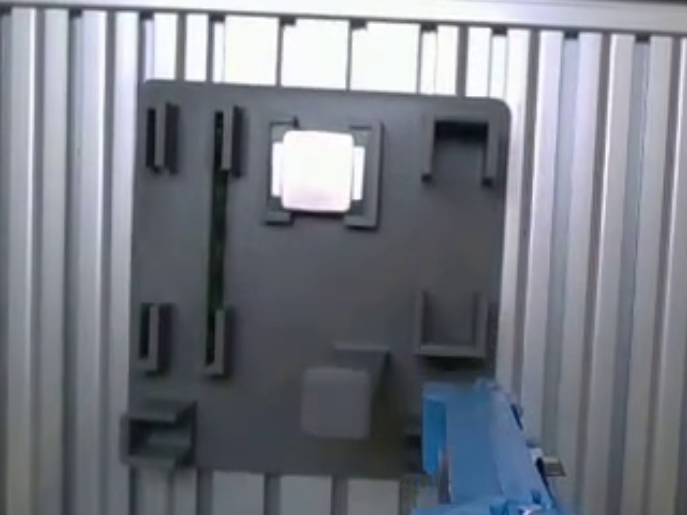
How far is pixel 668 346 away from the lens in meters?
0.467

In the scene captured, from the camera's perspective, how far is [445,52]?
1.594 feet

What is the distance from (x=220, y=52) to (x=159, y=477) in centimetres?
24.3

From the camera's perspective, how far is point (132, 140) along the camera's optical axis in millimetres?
495

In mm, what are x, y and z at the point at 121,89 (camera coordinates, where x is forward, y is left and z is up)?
(498, 124, 94)

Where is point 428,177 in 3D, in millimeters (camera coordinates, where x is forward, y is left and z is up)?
(461, -46, 43)

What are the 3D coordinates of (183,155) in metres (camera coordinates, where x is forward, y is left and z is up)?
(0.479, 0.086, 0.055)

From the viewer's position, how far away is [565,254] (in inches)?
18.68

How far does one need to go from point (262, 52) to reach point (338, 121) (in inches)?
2.49

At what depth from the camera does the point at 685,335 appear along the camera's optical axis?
1.529 feet

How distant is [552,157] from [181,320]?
0.742 feet

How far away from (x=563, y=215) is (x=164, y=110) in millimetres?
227

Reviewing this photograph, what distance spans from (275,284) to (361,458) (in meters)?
0.108

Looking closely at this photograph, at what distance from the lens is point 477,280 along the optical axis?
18.42 inches

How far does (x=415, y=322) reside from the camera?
1.501 ft

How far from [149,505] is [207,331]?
107 millimetres

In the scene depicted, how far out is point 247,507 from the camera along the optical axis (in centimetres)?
47.9

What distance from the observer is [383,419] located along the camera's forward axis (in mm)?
469
